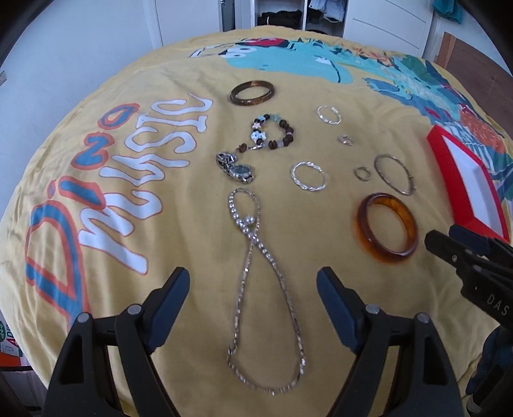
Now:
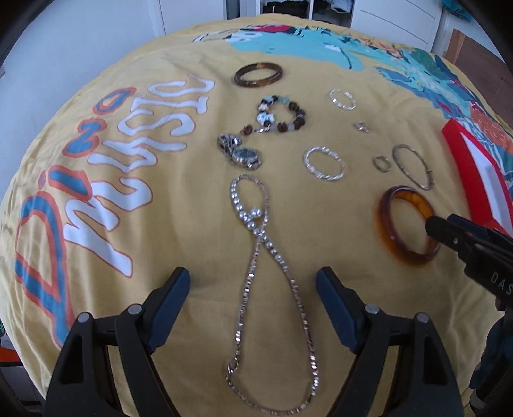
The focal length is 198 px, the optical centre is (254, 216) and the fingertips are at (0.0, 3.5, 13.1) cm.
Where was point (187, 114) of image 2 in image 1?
[189, 133]
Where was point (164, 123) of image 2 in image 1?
[169, 141]
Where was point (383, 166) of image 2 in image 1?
[363, 176]
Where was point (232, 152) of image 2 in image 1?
[229, 168]
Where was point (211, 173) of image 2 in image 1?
[212, 187]
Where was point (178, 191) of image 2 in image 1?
[184, 202]
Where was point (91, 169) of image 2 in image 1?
[103, 181]
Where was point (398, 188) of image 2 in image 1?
[376, 195]
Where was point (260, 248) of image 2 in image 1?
[254, 248]
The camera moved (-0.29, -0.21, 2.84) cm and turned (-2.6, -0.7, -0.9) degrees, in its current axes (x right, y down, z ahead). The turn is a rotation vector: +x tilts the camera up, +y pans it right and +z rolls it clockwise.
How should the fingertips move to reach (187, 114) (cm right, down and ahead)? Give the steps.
Same point in image 1: (189, 133)
Lens distortion: too large to triangulate
Depth ≈ 19.5 cm
Right of the camera ≈ -7.6 cm
Down from the camera ≈ -11.6 cm
From the fingertips = (right, down, depth) - fingertips = (-7.6, -11.6, 19.5) - (0.0, 3.5, 13.1) = (-7.6, -15.1, 6.4) cm
Would closing now pinch that exact spot? no
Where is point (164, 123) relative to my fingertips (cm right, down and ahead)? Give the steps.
Same point in image 1: (169, 141)
Lens distortion: too large to triangulate
Depth ≈ 18.6 cm
Right of the camera ≈ -9.9 cm
Down from the camera ≈ -10.4 cm
From the fingertips = (right, down, depth) - fingertips = (-9.9, -10.4, 18.6) - (0.0, 3.5, 13.1) = (-9.9, -13.9, 5.5) cm
Would closing now pinch that exact spot? no
